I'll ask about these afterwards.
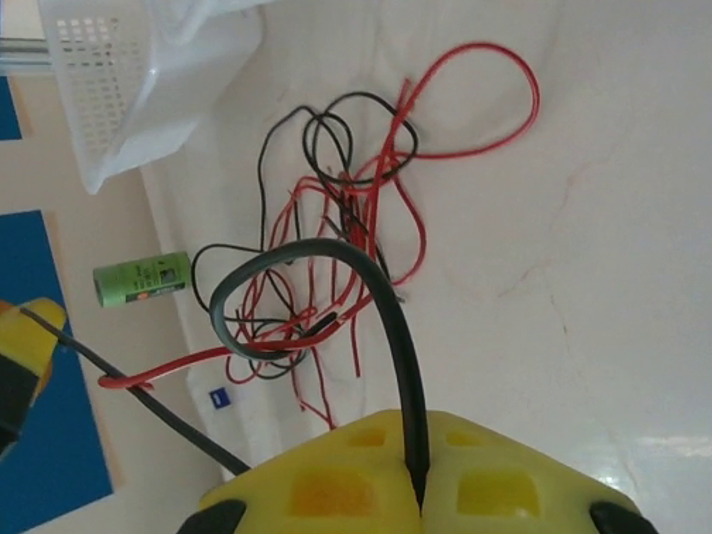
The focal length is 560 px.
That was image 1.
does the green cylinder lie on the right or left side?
left

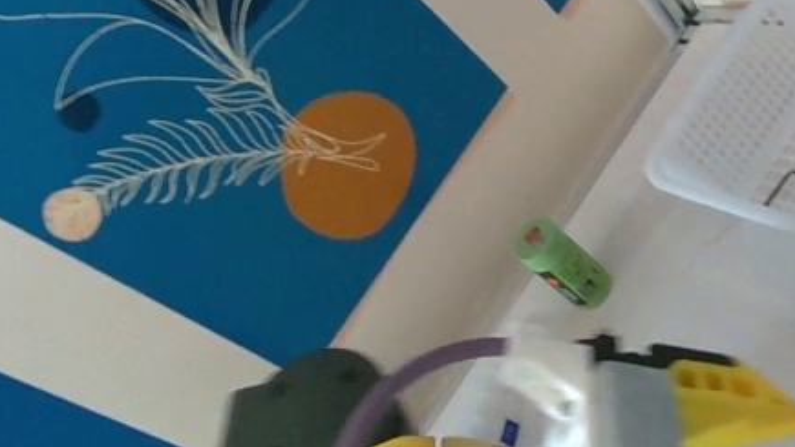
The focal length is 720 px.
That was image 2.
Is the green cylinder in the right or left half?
right

